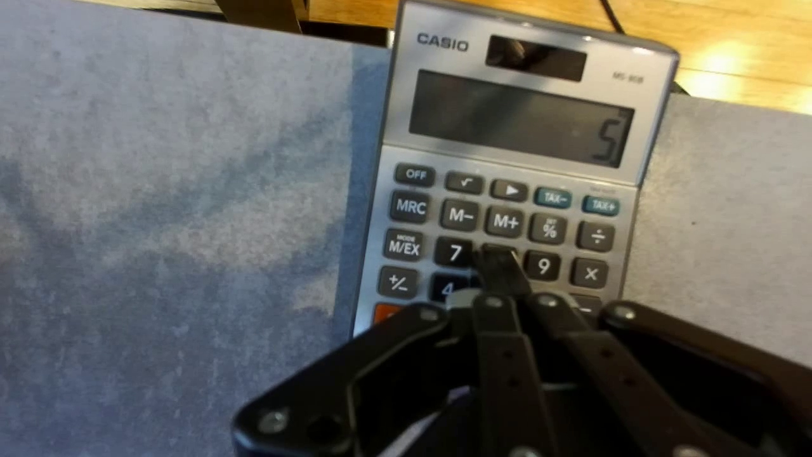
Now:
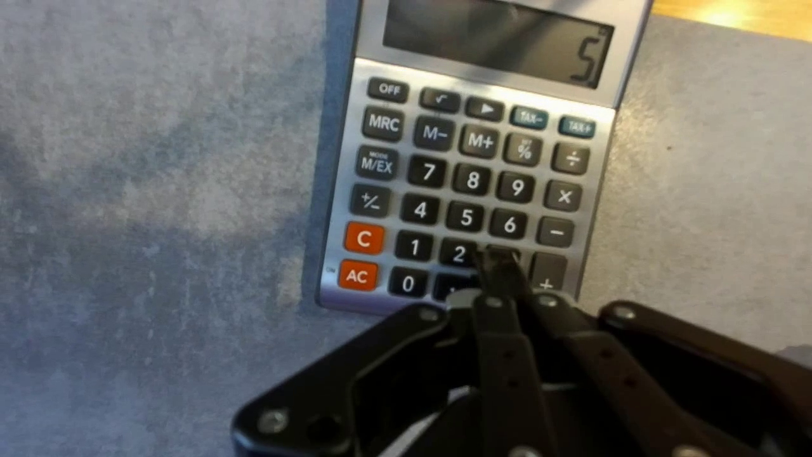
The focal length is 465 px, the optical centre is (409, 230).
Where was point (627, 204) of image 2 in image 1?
[652, 279]
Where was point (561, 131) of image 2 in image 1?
[585, 209]
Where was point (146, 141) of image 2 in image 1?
[180, 222]
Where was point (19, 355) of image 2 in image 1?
[46, 435]
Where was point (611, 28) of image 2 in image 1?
[631, 110]
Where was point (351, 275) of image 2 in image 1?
hidden
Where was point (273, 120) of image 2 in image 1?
[302, 201]
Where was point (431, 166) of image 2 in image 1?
[458, 247]
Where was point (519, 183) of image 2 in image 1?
[545, 261]
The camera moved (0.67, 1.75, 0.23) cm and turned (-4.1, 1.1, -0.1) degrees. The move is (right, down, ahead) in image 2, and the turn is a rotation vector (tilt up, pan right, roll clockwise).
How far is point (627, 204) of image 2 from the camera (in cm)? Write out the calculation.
In image 1: (652, 279)
Lens distortion: small
Without the rotation = (652, 279) rotated by (4.1, -1.1, 0.1) degrees = (640, 246)
Disparity in y = 246 - 204 = 42 px
Pixels from centre = 246 - 230 = 16 px
Depth = (focal length * move down - pixels from centre * move ahead) / disparity = (465 * 1.75 - 16 * 0.23) / 42 = (813.75 - 3.68) / 42 = 810.07 / 42 = 19.3 cm
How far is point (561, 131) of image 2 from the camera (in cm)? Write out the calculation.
In image 1: (585, 209)
Lens distortion: small
Without the rotation = (585, 209) rotated by (4.1, -1.1, 0.1) degrees = (576, 176)
Disparity in y = 176 - 131 = 45 px
Pixels from centre = 176 - 230 = -54 px
Depth = (focal length * move down - pixels from centre * move ahead) / disparity = (465 * 1.75 - (-54) * 0.23) / 45 = (813.75 - (-12.42)) / 45 = 826.17 / 45 = 18.4 cm
